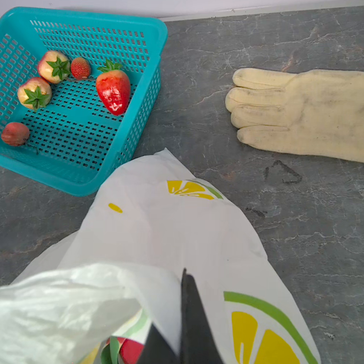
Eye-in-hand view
How wide does the fake fruits at (113, 91) measure (mm)? Reply in plain English.
The fake fruits at (113, 91): about 56 millimetres.
The length of the fake fruits at (113, 91) is what (mm)? Reply in plain English.
It's about 88 millimetres long.
